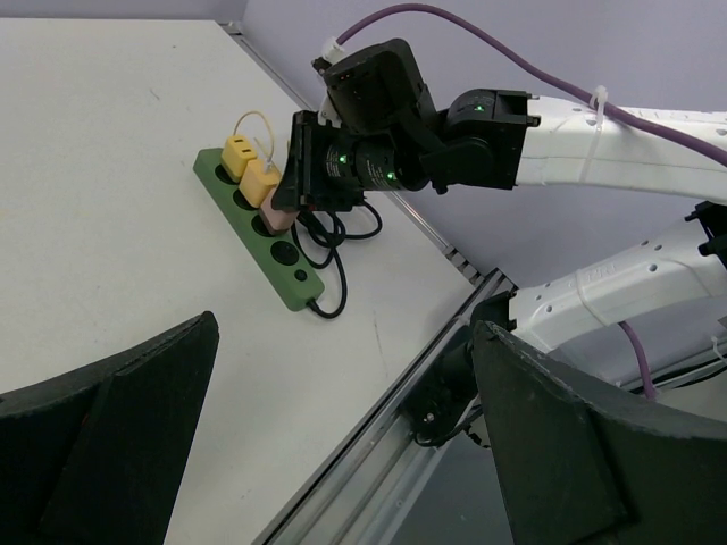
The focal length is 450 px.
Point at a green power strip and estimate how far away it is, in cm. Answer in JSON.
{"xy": [291, 275], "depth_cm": 53.9}
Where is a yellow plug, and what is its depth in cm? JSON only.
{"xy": [239, 152], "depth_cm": 54.0}
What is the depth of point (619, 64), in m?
0.59
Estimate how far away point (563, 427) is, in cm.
8.2
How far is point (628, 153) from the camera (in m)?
0.32
